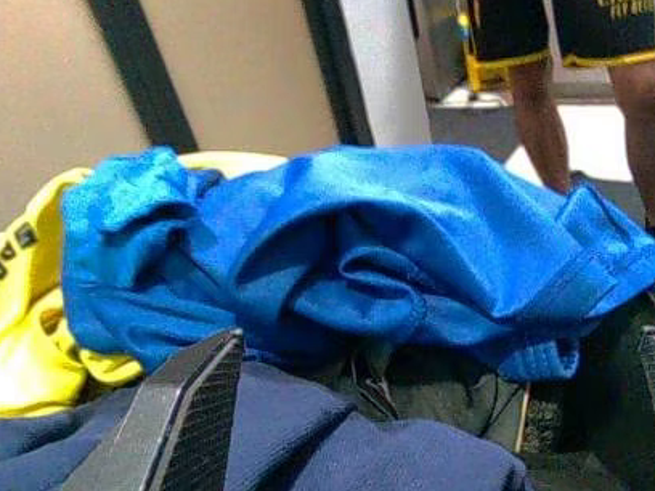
Prompt: Which is farther from the spot the photo was taken from, the blue shirt near <371, 249> or the surface at <47, 345>?
1: the blue shirt near <371, 249>
2: the surface at <47, 345>
Response: 2

Prompt: Looking at this photo, is the surface at <585, 459> or the surface at <337, 411> farther from where the picture was taken?
1: the surface at <585, 459>
2: the surface at <337, 411>
Response: 1

Prompt: How far into the scene is the surface at <12, 411>, counting from the camera?
1: 28 in
2: 58 in
3: 13 in
4: 6 in
Response: 3

